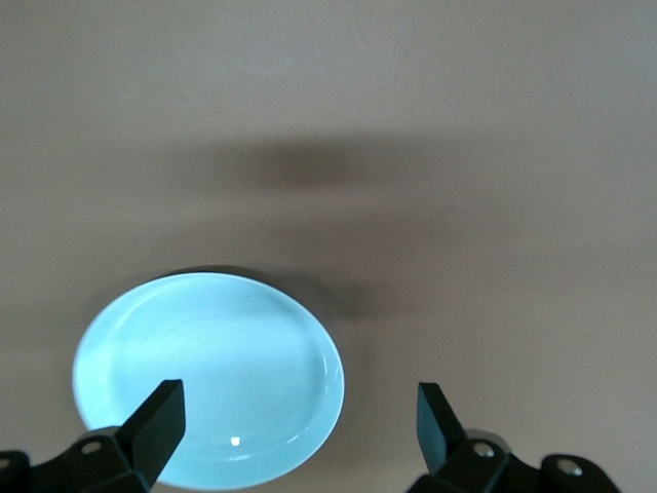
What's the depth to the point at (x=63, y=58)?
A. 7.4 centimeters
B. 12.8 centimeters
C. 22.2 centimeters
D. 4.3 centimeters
C. 22.2 centimeters

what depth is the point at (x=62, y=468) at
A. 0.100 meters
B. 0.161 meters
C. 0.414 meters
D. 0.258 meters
A. 0.100 meters

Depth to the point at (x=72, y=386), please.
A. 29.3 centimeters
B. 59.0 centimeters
A. 29.3 centimeters

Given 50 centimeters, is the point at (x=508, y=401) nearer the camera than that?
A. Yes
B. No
A. Yes

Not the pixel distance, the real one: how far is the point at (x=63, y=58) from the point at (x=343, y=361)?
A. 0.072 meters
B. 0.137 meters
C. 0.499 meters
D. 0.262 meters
D. 0.262 meters

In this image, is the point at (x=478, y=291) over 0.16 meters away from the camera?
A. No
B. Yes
B. Yes

